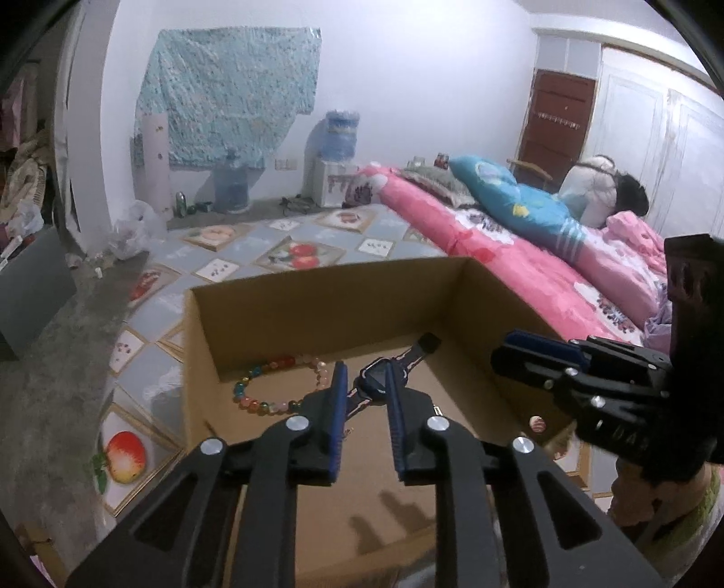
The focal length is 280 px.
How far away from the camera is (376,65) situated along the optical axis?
1.523m

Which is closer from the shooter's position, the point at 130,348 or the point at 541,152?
the point at 130,348

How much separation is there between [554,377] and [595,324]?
1.434 ft

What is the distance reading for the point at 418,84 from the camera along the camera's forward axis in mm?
1705

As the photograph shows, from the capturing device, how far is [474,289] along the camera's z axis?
1.011ft

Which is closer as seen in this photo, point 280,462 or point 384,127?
point 280,462

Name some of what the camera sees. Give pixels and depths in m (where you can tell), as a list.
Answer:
- blue pillow [512, 195]: 0.701 m
- watch [378, 376]
- pink quilt [521, 263]: 0.515 m
- fruit-patterned mat [290, 253]: 0.477 m
- open cardboard box [317, 281]: 0.246 m

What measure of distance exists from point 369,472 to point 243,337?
0.553 feet

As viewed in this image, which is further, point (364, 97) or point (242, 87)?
point (364, 97)

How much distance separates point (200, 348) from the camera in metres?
0.192

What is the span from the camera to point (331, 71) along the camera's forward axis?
4.832 feet

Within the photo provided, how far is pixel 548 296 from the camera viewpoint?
0.419 metres

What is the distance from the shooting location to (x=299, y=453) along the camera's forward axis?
0.071 m

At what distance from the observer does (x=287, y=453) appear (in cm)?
6.7

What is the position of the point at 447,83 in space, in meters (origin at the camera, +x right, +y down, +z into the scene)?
(0.733, -1.903, 1.750)

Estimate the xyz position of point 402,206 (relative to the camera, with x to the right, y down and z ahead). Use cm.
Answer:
(11.0, -26.8, 71.8)

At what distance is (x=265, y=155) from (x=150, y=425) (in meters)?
2.052

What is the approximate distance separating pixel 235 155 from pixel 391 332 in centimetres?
198.1
